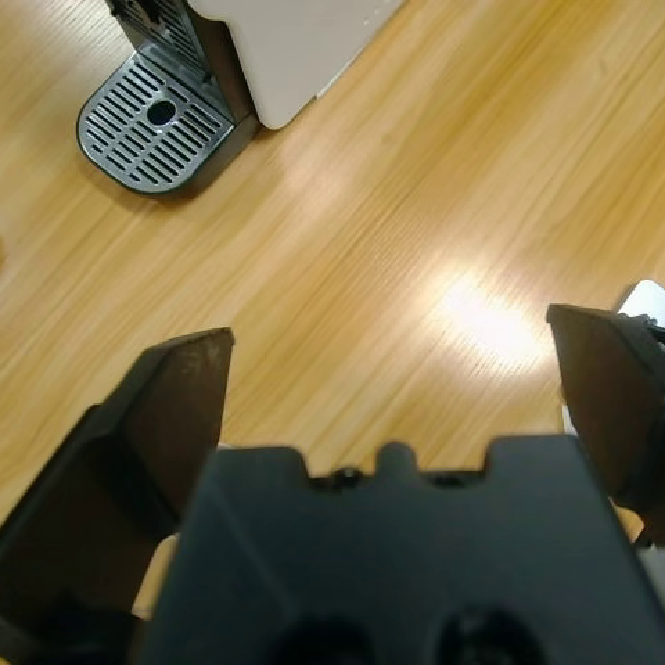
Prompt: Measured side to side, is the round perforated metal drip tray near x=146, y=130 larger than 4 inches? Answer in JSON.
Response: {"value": false}

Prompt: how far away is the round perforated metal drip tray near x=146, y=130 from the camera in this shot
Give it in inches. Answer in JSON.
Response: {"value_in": 10.4}

